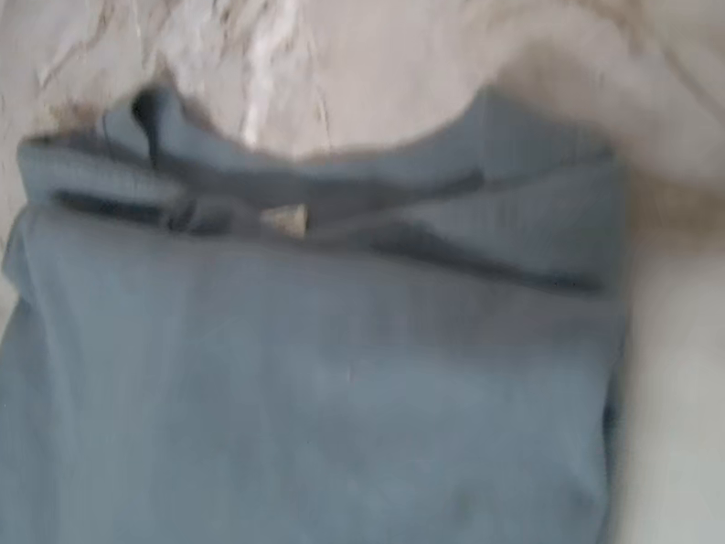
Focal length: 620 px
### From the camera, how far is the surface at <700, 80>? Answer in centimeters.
14.0 centimeters

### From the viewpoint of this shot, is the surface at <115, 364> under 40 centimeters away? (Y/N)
Y

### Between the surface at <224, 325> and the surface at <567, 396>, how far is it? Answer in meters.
0.108 meters

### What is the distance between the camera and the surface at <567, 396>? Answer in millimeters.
139 millimeters

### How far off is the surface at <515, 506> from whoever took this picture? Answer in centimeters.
15.0 centimeters

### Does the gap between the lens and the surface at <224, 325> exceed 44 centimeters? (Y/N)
N

